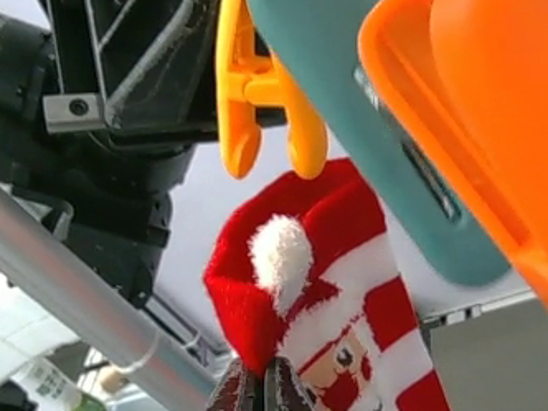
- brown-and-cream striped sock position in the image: brown-and-cream striped sock not visible
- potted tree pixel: potted tree not found
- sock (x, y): (345, 309)
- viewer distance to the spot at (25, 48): 276 millimetres
